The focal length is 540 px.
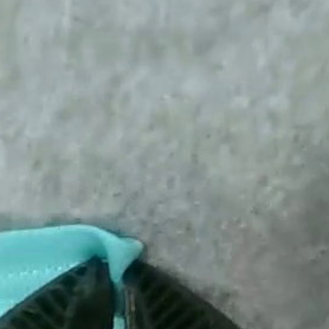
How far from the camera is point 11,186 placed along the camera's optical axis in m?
0.111

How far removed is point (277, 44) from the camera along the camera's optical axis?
101 millimetres

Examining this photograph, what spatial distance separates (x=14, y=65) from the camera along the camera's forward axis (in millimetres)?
103

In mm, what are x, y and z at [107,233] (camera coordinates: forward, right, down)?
(113, -12, 15)

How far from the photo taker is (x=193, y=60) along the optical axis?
0.336 ft

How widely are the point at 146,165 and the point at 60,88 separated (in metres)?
0.023

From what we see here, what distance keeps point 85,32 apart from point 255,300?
0.068 m

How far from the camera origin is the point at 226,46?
10.1 cm

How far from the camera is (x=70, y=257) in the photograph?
11.5cm

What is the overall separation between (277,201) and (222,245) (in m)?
0.015

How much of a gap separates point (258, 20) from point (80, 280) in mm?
62

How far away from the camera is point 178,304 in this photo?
4.18 inches

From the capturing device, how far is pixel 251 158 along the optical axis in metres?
0.109

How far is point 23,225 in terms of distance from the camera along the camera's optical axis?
0.113 m

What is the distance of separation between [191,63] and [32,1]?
3.1 cm

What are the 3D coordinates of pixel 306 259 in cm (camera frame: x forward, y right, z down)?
(11.7, 3.1, 2.1)

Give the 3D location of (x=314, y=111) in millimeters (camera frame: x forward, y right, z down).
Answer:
(106, 29, -10)

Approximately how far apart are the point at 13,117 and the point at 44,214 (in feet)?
0.070
